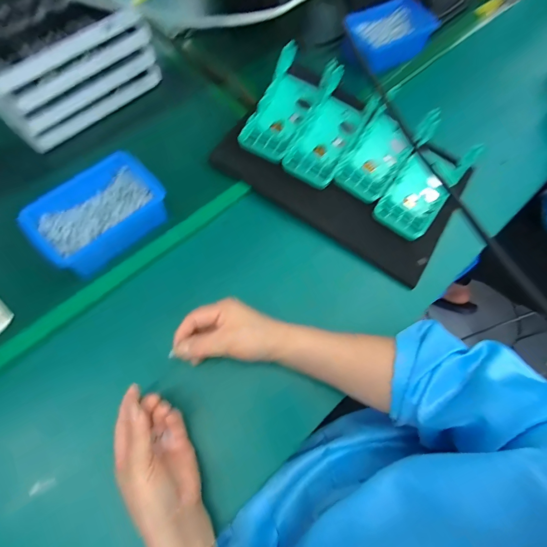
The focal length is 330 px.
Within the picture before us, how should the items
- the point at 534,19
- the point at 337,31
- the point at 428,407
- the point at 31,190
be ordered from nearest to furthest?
the point at 428,407 < the point at 31,190 < the point at 337,31 < the point at 534,19

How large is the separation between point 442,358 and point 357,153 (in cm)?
31.0

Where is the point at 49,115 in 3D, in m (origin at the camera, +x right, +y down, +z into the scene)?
(-0.319, -0.225, 0.465)

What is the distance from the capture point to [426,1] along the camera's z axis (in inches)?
24.68

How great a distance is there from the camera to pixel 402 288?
1.506 feet

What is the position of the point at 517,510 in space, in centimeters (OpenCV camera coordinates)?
(14.0, 13.6, 18.7)

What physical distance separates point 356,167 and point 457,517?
1.366ft

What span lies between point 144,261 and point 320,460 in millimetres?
358

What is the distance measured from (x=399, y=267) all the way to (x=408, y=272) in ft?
0.044

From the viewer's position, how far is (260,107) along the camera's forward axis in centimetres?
50.3

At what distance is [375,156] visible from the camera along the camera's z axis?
0.494m

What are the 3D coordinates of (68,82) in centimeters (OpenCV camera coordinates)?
(-29.1, -27.1, 46.2)

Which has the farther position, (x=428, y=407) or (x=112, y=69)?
(x=112, y=69)

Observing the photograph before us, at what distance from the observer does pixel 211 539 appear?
30.5cm

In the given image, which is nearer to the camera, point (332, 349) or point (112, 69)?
point (332, 349)

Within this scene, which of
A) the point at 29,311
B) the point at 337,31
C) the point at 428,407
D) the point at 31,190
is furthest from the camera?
the point at 337,31

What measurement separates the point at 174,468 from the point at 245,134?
0.429 metres

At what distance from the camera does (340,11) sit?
0.561m

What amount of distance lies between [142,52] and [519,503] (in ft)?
2.208

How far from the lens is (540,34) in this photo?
0.758 m

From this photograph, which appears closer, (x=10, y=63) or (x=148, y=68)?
(x=10, y=63)

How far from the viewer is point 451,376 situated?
321 mm

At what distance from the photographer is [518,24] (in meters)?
0.801
